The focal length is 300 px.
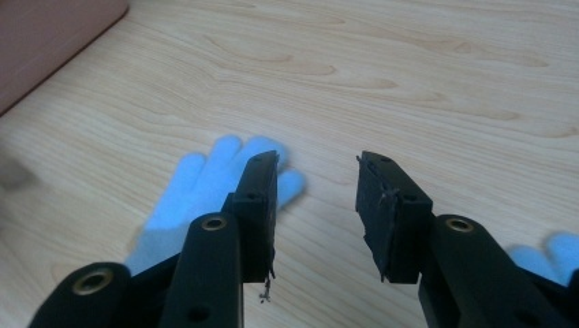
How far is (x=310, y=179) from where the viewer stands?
0.641 ft

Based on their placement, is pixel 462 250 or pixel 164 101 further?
pixel 164 101

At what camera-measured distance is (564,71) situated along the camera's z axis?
0.213 meters

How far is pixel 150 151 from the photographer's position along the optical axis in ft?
0.740

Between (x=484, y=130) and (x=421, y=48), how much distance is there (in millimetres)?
90

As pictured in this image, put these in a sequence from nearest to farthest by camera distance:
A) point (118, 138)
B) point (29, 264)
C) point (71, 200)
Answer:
point (29, 264)
point (71, 200)
point (118, 138)

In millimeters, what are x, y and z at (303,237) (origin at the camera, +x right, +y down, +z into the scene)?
(9, 43, 177)

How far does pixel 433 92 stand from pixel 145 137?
0.223 meters

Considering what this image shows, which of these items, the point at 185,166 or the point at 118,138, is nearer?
the point at 185,166

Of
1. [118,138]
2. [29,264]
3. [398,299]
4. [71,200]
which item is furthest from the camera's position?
[118,138]

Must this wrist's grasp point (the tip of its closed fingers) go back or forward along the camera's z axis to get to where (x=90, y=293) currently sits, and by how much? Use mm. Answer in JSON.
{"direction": "back", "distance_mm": 58}

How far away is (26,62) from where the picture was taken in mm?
267

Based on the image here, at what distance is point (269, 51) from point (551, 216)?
0.234 metres

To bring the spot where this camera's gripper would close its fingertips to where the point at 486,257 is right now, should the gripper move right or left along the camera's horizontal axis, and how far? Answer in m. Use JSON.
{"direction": "right", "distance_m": 0.031}

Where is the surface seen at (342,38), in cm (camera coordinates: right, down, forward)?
(4.8, -11.3, 26.4)

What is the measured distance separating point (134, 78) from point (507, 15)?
1.096ft

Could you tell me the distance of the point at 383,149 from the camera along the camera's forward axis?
201 millimetres

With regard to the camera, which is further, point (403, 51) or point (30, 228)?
point (403, 51)

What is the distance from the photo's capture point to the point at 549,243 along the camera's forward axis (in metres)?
0.154

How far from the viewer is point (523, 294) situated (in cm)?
5.1

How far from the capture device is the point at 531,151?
185 mm

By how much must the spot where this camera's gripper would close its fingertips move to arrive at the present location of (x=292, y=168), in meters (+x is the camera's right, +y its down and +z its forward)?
(-0.006, -0.006, 0.089)

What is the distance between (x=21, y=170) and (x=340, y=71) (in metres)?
0.266

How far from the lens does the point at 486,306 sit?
1.90 inches

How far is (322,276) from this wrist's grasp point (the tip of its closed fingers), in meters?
0.075

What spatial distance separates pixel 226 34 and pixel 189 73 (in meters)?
0.057

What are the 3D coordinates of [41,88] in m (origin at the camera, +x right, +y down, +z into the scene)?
(-0.237, -0.074, 0.282)
